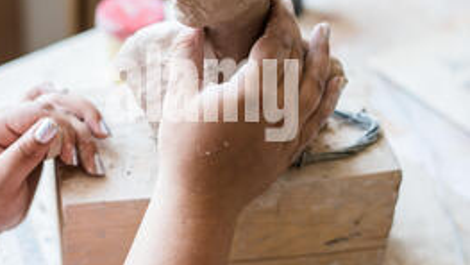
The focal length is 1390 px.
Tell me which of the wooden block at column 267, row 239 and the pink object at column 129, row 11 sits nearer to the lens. wooden block
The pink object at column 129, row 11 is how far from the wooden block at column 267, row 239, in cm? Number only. 29.6
